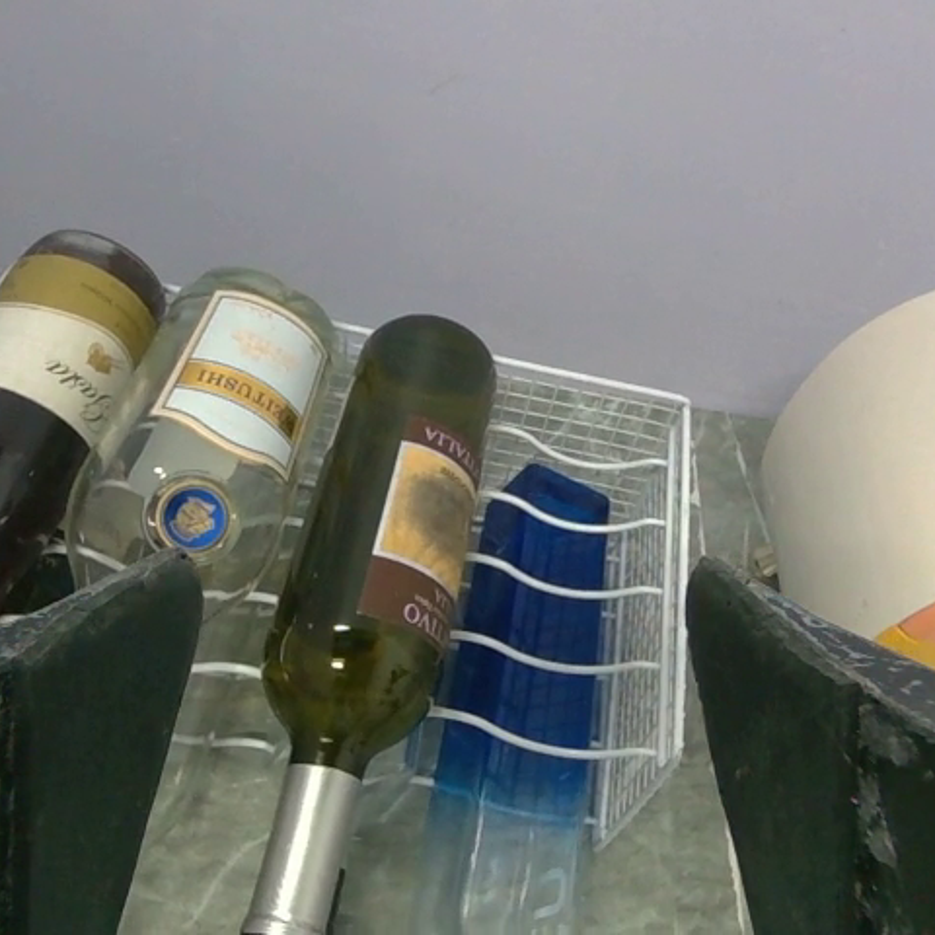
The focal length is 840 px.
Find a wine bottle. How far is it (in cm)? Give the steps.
Pixel: (365, 608)
Opposite edges: (279, 607), (443, 656)
Size in the image = √((443 − 279)² + (656 − 607)²) = 171 px
Actual size ≈ 6.9 cm
Distance from the camera = focal length × actual size ÷ size in the image = 840 × 6.9 ÷ 171 = 33.9 cm
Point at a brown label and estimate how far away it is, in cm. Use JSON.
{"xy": [411, 585], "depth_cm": 33.7}
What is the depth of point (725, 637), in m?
0.124
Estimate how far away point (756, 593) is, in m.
0.119
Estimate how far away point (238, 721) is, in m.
0.462
